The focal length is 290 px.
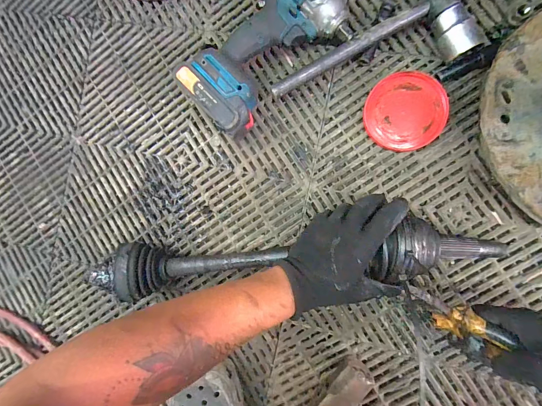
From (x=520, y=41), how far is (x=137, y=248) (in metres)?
0.514

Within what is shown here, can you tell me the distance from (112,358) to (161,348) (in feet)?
0.112

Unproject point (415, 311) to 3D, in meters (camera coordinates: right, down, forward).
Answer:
(0.197, 0.149, 0.392)

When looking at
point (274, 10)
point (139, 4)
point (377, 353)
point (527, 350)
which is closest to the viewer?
point (527, 350)

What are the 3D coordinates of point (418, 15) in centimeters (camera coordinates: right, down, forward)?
(18.0, -22.9, 35.1)

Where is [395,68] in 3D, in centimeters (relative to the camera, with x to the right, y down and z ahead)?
(17.0, -18.5, 39.4)

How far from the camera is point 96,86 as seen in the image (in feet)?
1.521

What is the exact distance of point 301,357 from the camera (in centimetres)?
42.2

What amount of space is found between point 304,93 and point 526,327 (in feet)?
1.200

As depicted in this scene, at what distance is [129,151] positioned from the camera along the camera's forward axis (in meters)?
0.459

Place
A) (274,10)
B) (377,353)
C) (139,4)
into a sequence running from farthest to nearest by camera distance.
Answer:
(139,4), (377,353), (274,10)

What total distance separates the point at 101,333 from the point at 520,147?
41.2 cm

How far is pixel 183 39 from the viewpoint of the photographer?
440mm

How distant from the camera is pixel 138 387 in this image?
0.206m

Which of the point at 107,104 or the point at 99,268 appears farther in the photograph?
the point at 107,104

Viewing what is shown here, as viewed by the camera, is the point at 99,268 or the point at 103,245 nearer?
the point at 99,268

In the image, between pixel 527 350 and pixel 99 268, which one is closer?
pixel 527 350

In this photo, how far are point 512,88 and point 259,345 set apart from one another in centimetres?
44.9

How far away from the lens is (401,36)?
1.277ft

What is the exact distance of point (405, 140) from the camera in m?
0.387

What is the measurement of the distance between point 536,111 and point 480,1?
180 mm

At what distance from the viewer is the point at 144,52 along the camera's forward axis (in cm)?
44.8

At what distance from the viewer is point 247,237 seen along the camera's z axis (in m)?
0.435
